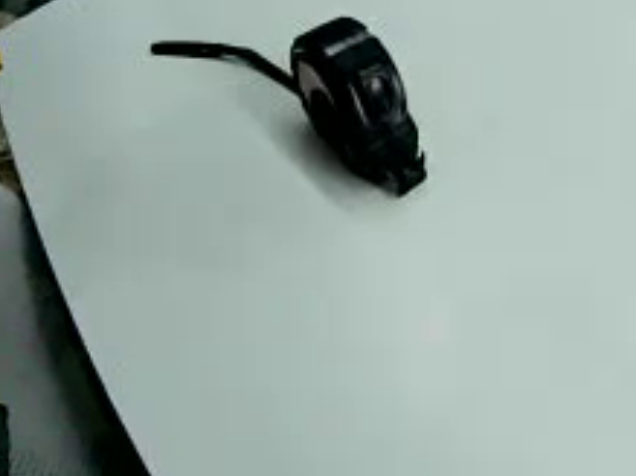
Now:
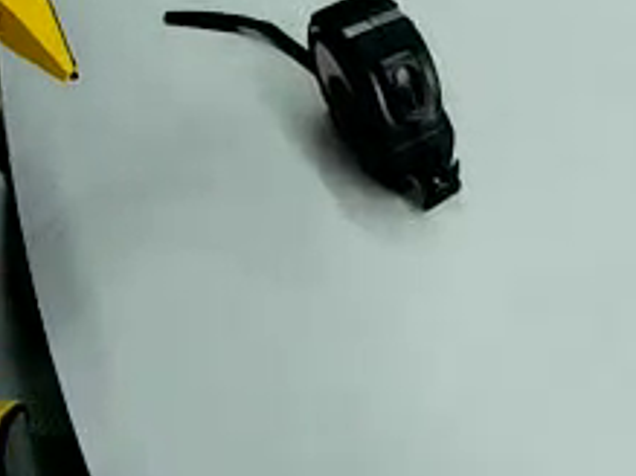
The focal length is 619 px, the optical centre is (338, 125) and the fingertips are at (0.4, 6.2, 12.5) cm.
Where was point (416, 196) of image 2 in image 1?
[390, 186]
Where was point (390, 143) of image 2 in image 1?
[366, 142]
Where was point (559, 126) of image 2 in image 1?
[507, 123]
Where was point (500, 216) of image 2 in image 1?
[471, 209]
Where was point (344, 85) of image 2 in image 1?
[325, 96]
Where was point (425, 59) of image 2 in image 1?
[391, 69]
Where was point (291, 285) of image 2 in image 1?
[281, 279]
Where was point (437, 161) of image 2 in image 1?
[405, 155]
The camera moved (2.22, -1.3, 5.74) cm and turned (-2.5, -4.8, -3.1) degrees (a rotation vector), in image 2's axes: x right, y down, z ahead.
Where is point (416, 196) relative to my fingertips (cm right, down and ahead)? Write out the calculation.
Match in image 1: (390, 186)
Lens distortion: small
Without the rotation = (390, 186) rotated by (2.5, 4.8, 3.1) degrees = (440, 163)
Parallax in y = 163 − 196 = -33 px
Pixels from centre = 163 − 125 = 38 px
Depth = (focal length × move down − pixels from centre × move ahead) / parallax = (619 × (-1.3) − 38 × 5.74) / (-33) = (-804.7 − 218.12) / (-33) = -1022.82 / (-33) = 31.0 cm
Right of the camera = (x − centre x) × depth / focal length = (416 − 338) × 31.0 / 619 = 3.9 cm
Down from the camera = (y − centre y) × depth / focal length = (196 − 125) × 31.0 / 619 = 3.6 cm
Offset = (right, down, depth) − fingertips = (3.9, 3.6, 31.0) − (0.4, 6.2, 12.5) = (3.5, -2.6, 18.5) cm
Is that point where the fingertips would close? no
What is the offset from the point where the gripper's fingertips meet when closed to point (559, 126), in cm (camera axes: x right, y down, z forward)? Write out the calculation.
Match in image 1: (507, 123)
Lens distortion: small
Without the rotation = (507, 123) rotated by (2.5, 4.8, 3.1) degrees = (565, 106)
Parallax in y = 106 − 126 = -20 px
Pixels from centre = 106 − 125 = -19 px
Depth = (focal length × move down − pixels from centre × move ahead) / parallax = (619 × (-1.3) − (-19) × 5.74) / (-20) = (-804.7 − (-109.06)) / (-20) = -695.64 / (-20) = 34.8 cm
Right of the camera ≈ 13.0 cm
Down from the camera ≈ 0.0 cm
Offset = (right, down, depth) − fingertips = (13.0, 0.0, 34.8) − (0.4, 6.2, 12.5) = (12.6, -6.2, 22.3) cm
Is that point where the fingertips would close? no
